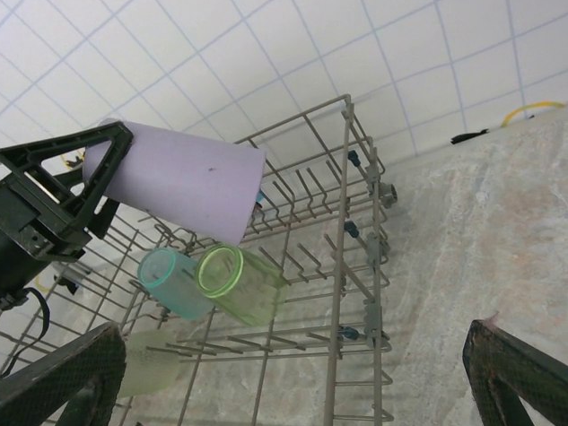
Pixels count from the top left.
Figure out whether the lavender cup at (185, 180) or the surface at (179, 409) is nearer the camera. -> lavender cup at (185, 180)
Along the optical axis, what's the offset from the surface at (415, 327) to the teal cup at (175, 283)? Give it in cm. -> 7.5
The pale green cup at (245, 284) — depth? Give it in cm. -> 38.1
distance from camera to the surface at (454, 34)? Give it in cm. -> 41.3
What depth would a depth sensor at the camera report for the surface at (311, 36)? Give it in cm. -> 43.8
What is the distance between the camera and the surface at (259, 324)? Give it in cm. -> 42.9
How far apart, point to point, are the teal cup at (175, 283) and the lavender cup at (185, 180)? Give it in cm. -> 21.8
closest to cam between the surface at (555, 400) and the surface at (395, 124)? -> surface at (555, 400)
